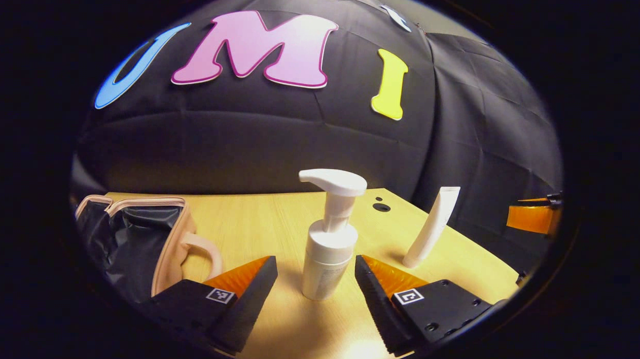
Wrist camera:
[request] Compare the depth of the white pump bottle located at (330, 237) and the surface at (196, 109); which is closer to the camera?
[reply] I'd say the white pump bottle located at (330, 237).
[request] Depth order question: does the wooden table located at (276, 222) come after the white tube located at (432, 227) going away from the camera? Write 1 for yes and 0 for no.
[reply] 1
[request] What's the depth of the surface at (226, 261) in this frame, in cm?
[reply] The surface at (226, 261) sits about 19.4 centimetres away.
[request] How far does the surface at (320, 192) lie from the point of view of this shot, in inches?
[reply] About 20.0 inches from the camera.
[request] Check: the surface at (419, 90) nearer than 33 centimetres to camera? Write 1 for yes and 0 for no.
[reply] 0
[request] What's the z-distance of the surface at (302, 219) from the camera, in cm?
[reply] The surface at (302, 219) sits about 36.0 centimetres away.
